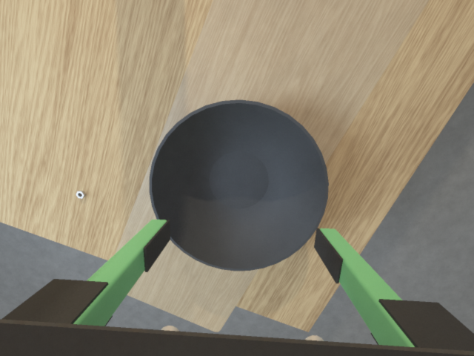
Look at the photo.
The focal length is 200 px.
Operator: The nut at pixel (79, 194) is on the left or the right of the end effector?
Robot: Pretty sure it's left.
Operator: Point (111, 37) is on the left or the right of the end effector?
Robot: Pretty sure it's left.
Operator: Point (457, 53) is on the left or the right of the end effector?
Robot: Pretty sure it's right.
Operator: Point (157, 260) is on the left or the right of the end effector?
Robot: Pretty sure it's left.
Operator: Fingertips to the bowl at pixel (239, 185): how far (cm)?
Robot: About 13.7cm.
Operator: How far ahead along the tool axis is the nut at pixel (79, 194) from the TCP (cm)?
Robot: 14.0cm from the fingertips.
